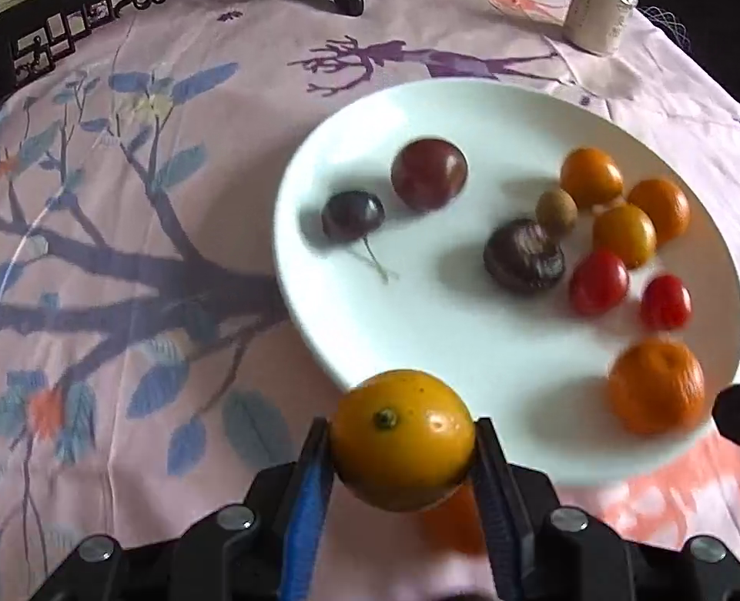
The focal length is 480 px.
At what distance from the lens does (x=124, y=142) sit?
0.289 meters

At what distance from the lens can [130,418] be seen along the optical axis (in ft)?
0.621

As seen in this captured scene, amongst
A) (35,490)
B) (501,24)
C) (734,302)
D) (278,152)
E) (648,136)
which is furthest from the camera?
(501,24)

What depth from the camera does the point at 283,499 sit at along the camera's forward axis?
0.287 feet

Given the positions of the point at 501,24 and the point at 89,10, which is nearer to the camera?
the point at 89,10

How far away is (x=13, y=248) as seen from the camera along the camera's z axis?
0.241m

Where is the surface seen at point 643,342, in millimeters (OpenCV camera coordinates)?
(118, 18, 181)

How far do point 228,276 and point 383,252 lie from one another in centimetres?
7.9

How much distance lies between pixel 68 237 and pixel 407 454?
0.826 ft

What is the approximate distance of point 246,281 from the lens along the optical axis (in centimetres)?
23.0

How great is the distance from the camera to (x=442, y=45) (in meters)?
0.374

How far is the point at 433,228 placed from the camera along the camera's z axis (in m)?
0.246

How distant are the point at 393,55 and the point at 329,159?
17.4 centimetres

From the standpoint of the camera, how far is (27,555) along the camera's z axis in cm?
14.8

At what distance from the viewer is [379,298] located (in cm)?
22.1

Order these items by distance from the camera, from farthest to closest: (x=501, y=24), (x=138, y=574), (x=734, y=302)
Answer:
(x=501, y=24) → (x=734, y=302) → (x=138, y=574)

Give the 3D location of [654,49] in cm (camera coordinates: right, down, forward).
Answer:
(32.9, -30.0, 42.7)

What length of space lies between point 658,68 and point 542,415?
1.450 feet

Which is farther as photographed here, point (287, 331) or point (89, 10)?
point (89, 10)

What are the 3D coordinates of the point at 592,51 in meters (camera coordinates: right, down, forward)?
(0.227, -0.262, 0.404)

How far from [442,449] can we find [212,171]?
0.759ft

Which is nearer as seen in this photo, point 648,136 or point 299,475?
point 299,475

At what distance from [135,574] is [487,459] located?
79mm
